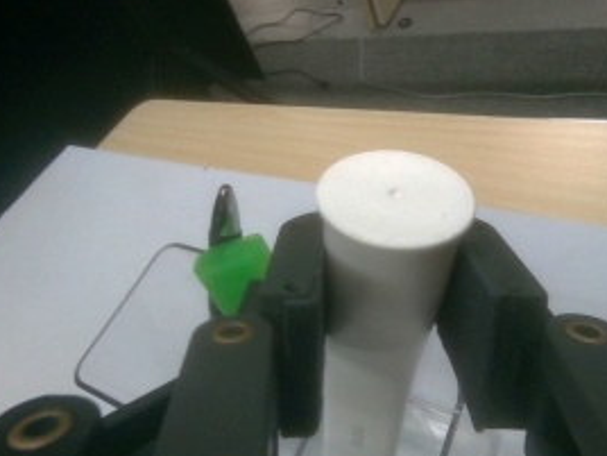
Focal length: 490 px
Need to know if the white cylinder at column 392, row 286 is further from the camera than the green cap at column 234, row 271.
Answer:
Nope.
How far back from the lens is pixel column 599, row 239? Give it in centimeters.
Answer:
Around 24.3 centimeters.
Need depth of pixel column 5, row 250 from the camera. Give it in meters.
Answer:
Around 0.435 meters.
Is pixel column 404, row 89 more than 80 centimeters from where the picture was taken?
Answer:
Yep.
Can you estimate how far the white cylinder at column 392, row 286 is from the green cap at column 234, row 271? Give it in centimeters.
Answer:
Around 7.9 centimeters.
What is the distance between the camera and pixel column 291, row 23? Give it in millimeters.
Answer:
Around 1972 millimeters.
